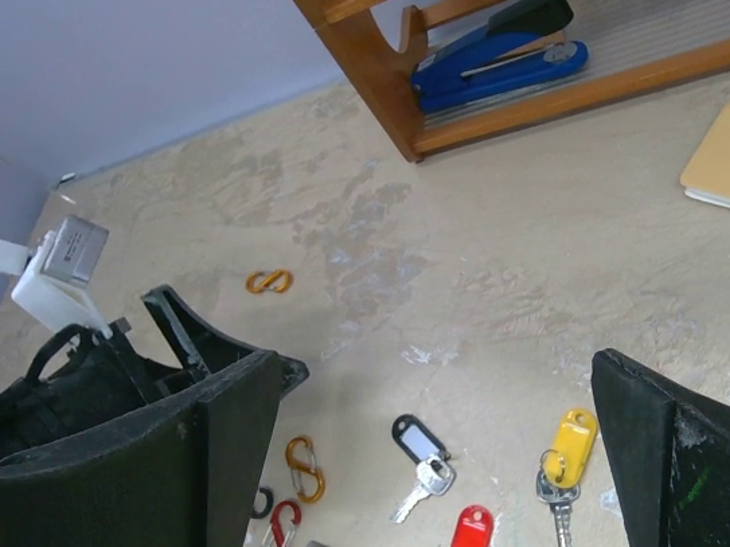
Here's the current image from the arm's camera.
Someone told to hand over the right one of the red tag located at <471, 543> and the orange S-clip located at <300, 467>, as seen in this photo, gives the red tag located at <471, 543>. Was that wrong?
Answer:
no
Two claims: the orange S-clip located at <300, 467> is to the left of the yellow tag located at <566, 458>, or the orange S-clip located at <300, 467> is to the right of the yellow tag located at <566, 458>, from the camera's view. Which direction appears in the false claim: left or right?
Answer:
right
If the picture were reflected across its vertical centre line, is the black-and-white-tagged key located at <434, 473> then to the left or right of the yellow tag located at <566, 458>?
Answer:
right
